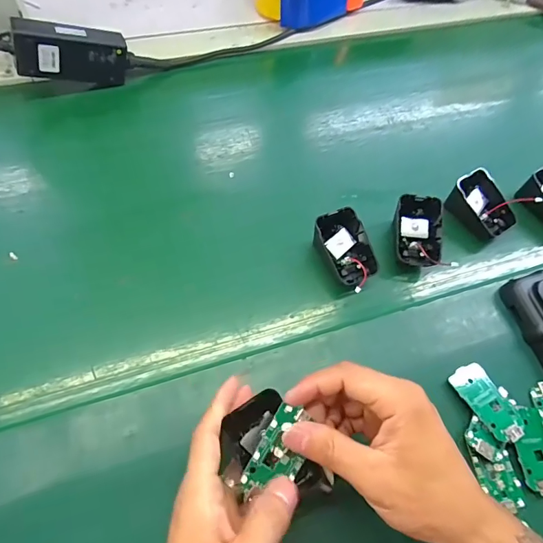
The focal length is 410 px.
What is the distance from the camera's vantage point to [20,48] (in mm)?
427

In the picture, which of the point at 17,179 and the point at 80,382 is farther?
the point at 17,179

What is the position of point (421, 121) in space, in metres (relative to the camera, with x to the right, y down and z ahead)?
(0.189, -0.189, 0.524)

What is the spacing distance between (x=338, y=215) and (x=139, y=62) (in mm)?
326

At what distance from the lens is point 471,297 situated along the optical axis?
0.388 meters

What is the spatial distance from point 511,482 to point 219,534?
0.238 meters

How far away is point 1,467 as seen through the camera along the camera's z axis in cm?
30.2

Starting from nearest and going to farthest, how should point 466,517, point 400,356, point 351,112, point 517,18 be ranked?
1. point 466,517
2. point 400,356
3. point 351,112
4. point 517,18

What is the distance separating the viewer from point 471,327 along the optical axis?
0.378 meters

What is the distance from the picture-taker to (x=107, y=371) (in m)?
0.338

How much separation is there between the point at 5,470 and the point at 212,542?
186 millimetres

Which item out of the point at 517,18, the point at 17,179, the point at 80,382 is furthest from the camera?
the point at 517,18

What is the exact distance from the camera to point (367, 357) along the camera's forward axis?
1.178 feet

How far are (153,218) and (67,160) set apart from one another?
12.3 centimetres

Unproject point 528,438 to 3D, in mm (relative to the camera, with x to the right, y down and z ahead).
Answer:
(207, 135, 336)

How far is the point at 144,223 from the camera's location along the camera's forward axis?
0.537 m

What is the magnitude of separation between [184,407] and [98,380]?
0.246 feet

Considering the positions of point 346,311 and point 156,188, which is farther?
point 156,188

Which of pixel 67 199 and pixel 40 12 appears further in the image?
pixel 40 12

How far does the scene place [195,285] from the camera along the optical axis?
1.821 feet

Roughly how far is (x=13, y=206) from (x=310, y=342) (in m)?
0.356

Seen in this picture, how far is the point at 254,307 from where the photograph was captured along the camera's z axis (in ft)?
1.841

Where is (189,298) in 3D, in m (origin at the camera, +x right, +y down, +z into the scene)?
(-0.111, 0.036, 0.551)
